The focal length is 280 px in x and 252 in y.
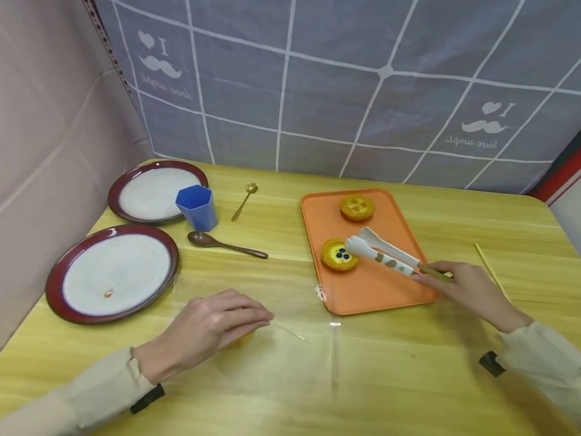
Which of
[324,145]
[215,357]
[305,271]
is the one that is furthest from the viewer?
[324,145]

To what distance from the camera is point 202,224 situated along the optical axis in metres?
0.560

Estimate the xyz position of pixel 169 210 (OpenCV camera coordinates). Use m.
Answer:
(-0.260, -0.019, 0.624)

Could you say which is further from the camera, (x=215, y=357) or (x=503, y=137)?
(x=503, y=137)

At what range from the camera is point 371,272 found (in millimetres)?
517

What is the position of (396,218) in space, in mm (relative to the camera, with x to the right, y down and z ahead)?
(227, 1, 593)

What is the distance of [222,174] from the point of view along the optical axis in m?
0.691

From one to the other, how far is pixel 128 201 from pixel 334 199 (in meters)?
0.444

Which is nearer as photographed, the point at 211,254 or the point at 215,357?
the point at 215,357

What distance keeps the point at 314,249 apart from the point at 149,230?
0.327 m

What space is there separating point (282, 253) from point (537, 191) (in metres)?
0.673

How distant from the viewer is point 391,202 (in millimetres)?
622

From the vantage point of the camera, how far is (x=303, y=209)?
2.028ft

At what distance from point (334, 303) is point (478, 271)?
0.734 feet

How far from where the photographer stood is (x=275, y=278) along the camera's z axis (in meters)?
0.512

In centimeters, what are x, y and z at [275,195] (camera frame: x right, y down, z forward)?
(-3.3, -5.8, 64.4)

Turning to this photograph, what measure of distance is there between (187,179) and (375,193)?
16.87 inches

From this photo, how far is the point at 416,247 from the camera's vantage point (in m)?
0.547

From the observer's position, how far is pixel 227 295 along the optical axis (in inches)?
13.88

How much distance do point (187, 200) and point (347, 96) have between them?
0.348 meters

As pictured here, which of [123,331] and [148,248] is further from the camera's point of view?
[148,248]

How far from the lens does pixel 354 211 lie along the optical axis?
22.84 inches

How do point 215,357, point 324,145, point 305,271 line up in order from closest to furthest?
1. point 215,357
2. point 305,271
3. point 324,145
